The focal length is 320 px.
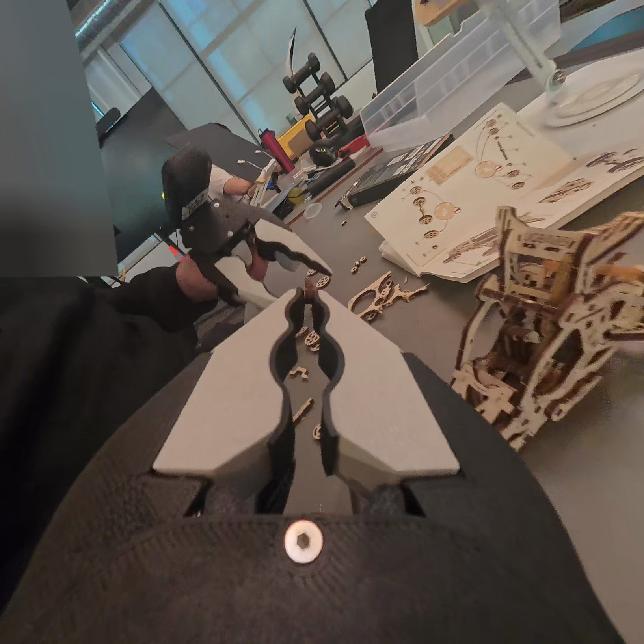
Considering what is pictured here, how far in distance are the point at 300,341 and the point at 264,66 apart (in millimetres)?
5407

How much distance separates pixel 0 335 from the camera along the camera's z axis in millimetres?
224

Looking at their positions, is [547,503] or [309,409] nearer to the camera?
[547,503]

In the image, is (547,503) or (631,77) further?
(631,77)

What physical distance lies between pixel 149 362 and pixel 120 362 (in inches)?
1.25

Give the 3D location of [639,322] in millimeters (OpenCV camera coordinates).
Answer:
(136, 0, 143)

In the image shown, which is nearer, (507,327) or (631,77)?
(507,327)

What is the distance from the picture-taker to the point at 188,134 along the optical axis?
3.416 feet

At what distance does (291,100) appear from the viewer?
4570mm

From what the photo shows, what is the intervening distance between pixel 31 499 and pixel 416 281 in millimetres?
322

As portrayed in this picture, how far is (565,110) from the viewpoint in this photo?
34.1cm

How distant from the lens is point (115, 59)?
3925 millimetres

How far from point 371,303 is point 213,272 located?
0.543 feet

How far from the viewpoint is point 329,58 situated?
14.591 ft

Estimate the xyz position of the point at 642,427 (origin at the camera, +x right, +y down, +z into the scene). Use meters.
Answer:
(0.130, 0.043, 0.136)

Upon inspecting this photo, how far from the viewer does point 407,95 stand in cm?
69.3

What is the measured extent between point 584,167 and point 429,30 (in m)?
5.627

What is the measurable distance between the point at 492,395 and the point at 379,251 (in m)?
0.272

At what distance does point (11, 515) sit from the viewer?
0.174m

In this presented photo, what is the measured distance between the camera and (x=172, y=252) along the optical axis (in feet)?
12.865

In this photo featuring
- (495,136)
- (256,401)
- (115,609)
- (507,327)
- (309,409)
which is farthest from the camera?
(495,136)

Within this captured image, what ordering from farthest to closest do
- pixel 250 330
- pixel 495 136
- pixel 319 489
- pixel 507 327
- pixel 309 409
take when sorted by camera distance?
pixel 495 136 → pixel 309 409 → pixel 319 489 → pixel 507 327 → pixel 250 330

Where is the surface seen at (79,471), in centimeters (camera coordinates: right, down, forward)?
(-16.2, 10.0, 20.4)
